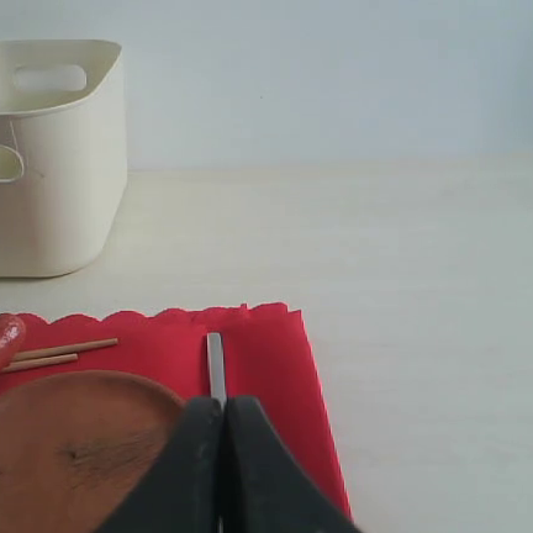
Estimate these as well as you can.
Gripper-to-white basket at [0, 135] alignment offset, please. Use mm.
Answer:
left: 147 millimetres; up: 15 millimetres
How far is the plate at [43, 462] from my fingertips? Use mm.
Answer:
244 millimetres
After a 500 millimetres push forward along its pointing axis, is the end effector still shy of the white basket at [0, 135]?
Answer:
no
